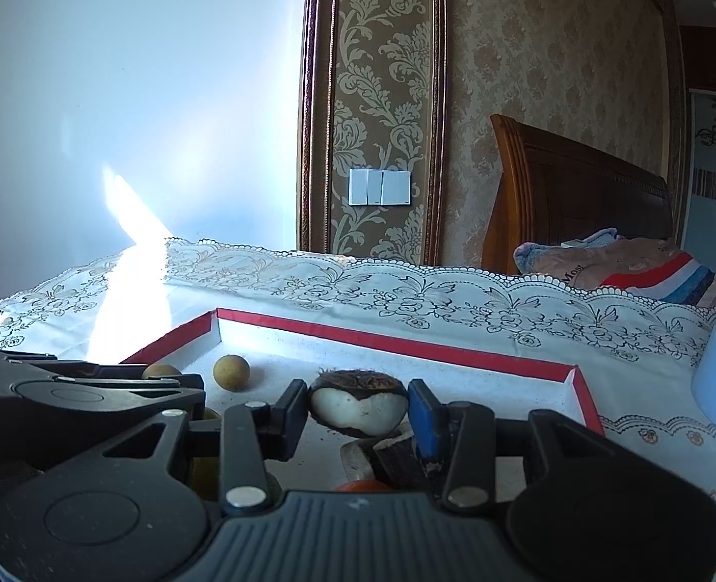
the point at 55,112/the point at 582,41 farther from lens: The point at 582,41
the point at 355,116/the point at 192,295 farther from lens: The point at 355,116
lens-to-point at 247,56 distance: 0.736 m
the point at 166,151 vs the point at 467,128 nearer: The point at 166,151
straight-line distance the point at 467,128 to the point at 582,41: 0.918 m
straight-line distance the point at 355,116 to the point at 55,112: 0.739 m
